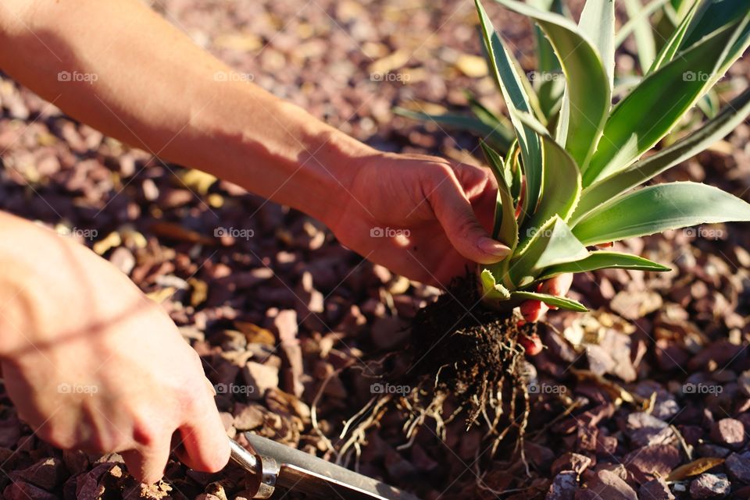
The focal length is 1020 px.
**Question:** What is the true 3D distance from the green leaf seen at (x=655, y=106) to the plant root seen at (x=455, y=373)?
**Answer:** approx 244mm

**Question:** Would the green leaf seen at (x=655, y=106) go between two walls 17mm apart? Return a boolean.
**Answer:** false

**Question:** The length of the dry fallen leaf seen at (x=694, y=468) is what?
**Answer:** I'd say 43mm.

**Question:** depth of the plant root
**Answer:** That's 761mm.

